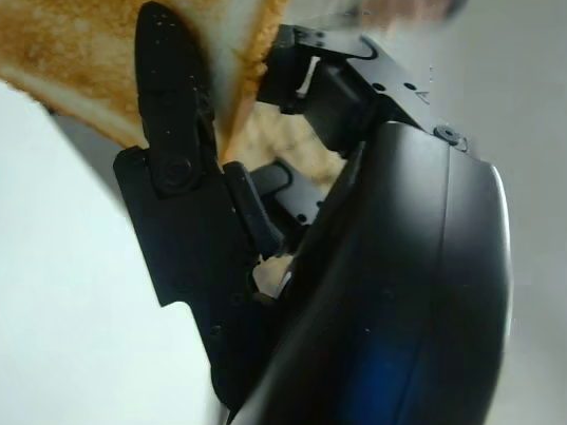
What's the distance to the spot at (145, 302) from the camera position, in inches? Approximately 20.4in.
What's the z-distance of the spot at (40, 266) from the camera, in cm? Approximately 37.8cm.
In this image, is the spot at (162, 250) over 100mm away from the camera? No.
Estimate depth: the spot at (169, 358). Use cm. Approximately 52.7cm.
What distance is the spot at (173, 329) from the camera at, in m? Approximately 0.563m.
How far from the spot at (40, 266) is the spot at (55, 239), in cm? Approximately 4.3cm.
